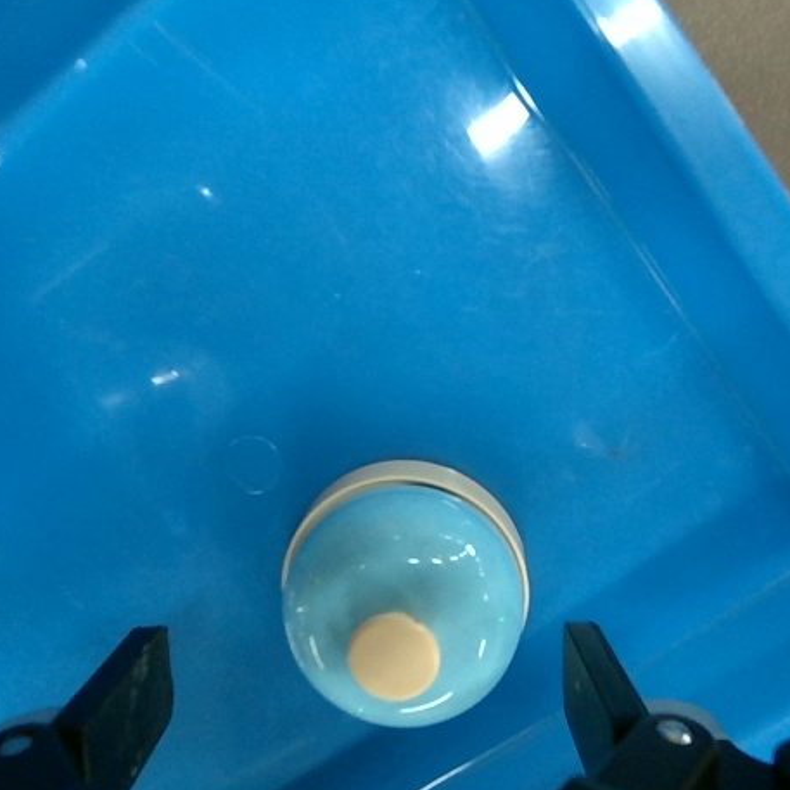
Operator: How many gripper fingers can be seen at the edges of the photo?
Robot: Two
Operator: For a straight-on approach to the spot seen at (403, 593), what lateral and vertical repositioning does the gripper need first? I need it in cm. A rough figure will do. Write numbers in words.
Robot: One centimetre right / two centimetres up
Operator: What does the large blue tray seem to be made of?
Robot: It seems to be made of smooth, shiny plastic.
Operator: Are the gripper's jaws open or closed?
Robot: The gripper's jaws are open, with a wide gap between them.
